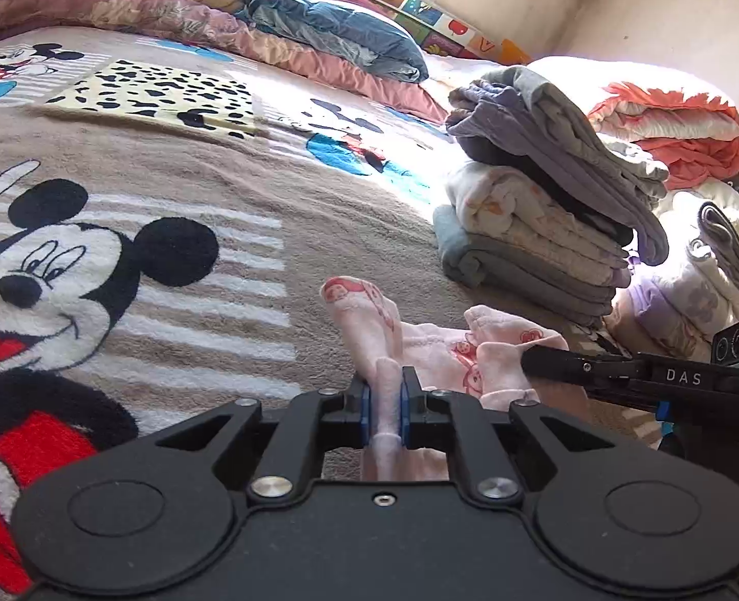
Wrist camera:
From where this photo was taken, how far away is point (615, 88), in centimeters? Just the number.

62.5

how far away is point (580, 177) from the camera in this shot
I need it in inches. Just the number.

11.2

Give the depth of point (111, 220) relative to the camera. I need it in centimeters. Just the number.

19.6

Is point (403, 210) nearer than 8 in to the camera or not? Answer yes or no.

No.

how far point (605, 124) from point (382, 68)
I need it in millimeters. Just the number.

620

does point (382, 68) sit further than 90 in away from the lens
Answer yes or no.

No.

